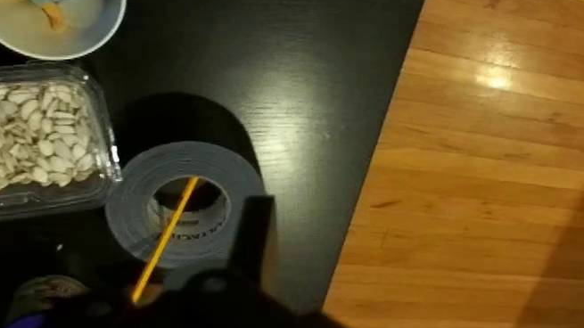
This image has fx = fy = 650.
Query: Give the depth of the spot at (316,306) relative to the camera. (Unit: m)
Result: Around 0.81 meters.
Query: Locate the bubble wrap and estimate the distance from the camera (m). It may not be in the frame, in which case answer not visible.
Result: not visible
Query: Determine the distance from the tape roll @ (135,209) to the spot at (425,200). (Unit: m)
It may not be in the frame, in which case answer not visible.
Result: Around 1.20 meters.
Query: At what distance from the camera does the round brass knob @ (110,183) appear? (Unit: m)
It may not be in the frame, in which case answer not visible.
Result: not visible
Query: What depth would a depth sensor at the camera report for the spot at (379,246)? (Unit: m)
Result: Around 1.78 meters.
